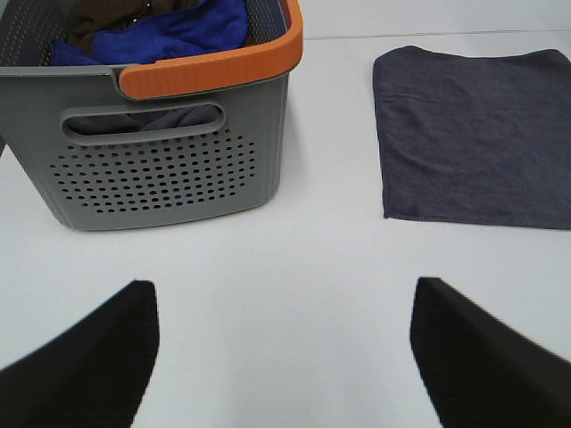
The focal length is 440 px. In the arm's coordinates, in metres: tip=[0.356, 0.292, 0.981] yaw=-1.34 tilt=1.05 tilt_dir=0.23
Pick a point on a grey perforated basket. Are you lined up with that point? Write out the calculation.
Grey perforated basket: at (183, 174)
Spot straight below the gripper: below the picture
Gap right in the picture ≈ -0.082 m
Gap up in the picture ≈ 0.210 m
Picture right, in the arm's axes = (cos(yaw), sin(yaw)) = (cos(-1.34), sin(-1.34)) = (0.229, -0.973)
Picture up, in the arm's axes = (-sin(yaw), cos(yaw)) = (0.973, 0.229)
Move = gap right · picture right + gap up · picture up = -0.082 · (0.229, -0.973) + 0.210 · (0.973, 0.229) = (0.186, 0.128) m
Goal = tip + move = (0.356, 0.292) + (0.186, 0.128) = (0.542, 0.420) m
Distance to move = √(0.186² + 0.128²) = 0.226 m
Lined up (within 0.02 m)? 0.226 ≥ 0.02, so no
